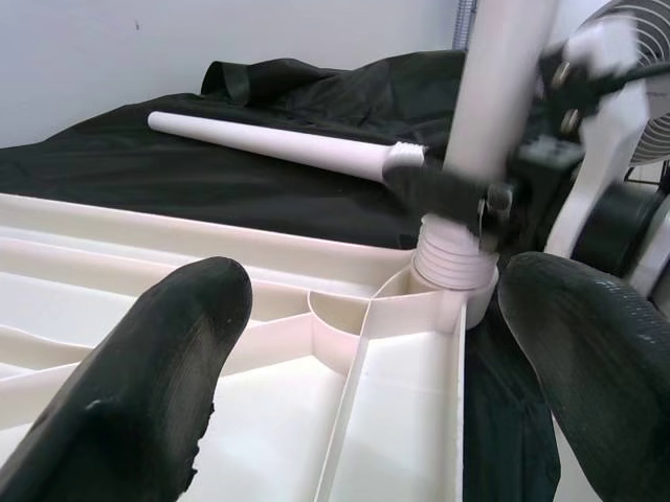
Of the point at <178, 293> and the point at <268, 203>, the lower depth value goes to the point at <178, 293>.
The z-distance from the camera to the point at <289, 176> is 0.45 m.
In this image, the depth of the point at <314, 428> is roughly 0.19 m.
The z-distance from the camera to the point at <168, 206> is 0.39 m.
The range from the camera to the point at <280, 446> is 0.19 m.
The point at <553, 151> is at a depth of 0.19 m.
